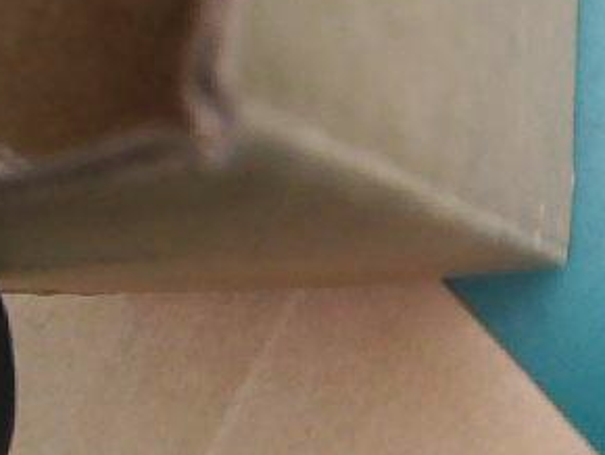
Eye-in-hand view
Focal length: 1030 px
In the actual world, point 17,316 is how far from point 197,334, in millimeters? Answer in JSON. -> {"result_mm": 44}
What's the range from the camera to point 149,332, in millimeters? Answer in JSON. -> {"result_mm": 240}
Would you say point 303,307 lies more than 300 millimetres from where the camera is? Answer in JSON. -> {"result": false}
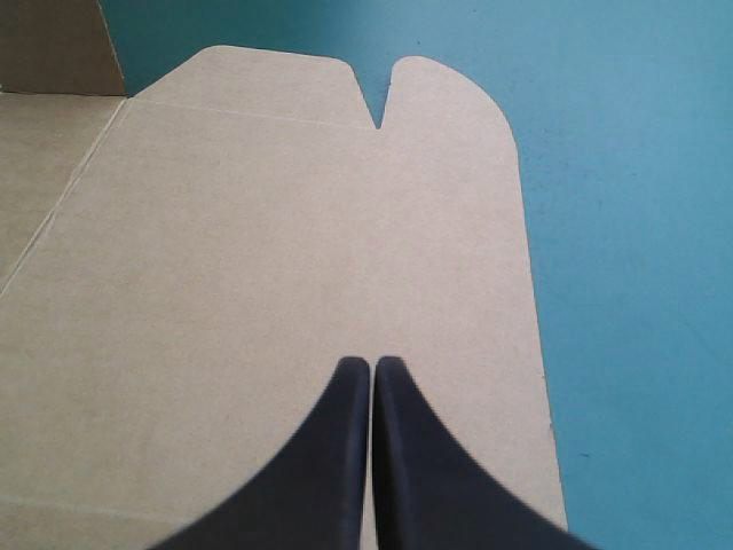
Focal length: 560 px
In the actual world, the rounded lid panel at pixel 253,229 is how far from point 215,386, in millimeters? Answer in JSON. -> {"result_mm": 104}
What's the range from the camera to the rounded lid panel at pixel 253,229, in millimeters? Answer in JSON. -> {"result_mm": 339}
Would you say point 180,269 lies more than 600 millimetres from where the camera is? Answer in JSON. -> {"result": false}
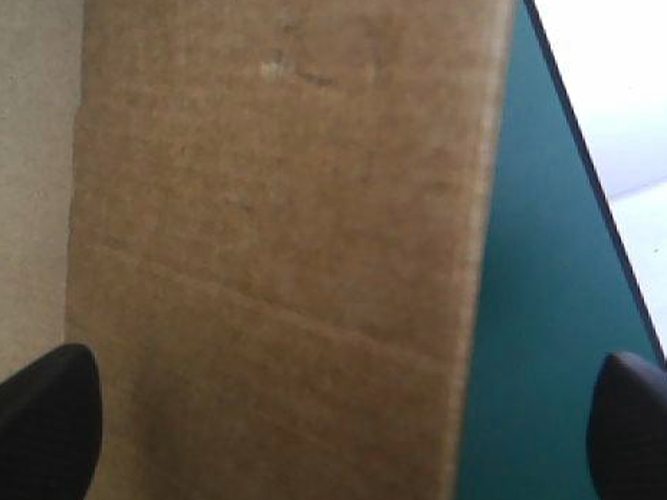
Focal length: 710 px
In the actual world, point 578,9 is how far from point 12,414, in millimeters? Answer in JSON. -> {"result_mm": 197}
What's the range from the camera to point 12,414, in millimeters? Answer in JSON. -> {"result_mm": 95}
Would you say point 578,9 lies more than 95 millimetres from where the camera is? Answer in JSON. -> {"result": true}
